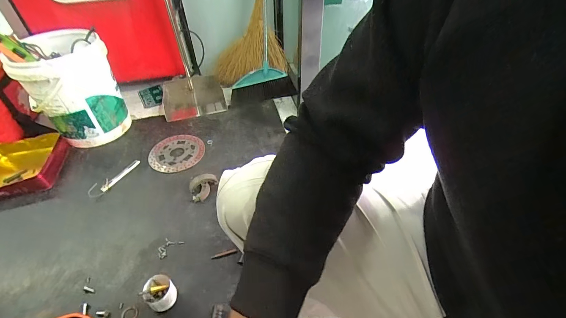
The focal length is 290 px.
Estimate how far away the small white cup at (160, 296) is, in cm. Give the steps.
Edge pixels: (148, 278), (171, 308)
Real size ≈ 9.2 cm
Size in the image = √((171 − 148)² + (308 − 278)²) = 38 px
Distance from the camera = focal length × real size / size in the image = 290 × 9.2 / 38 = 70.2 cm
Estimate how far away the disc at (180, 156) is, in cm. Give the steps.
Edge pixels: (148, 160), (205, 146)
Real size ≈ 23.1 cm
Size in the image = √((205 − 148)² + (160 − 146)²) = 59 px
Distance from the camera = focal length × real size / size in the image = 290 × 23.1 / 59 = 113.5 cm
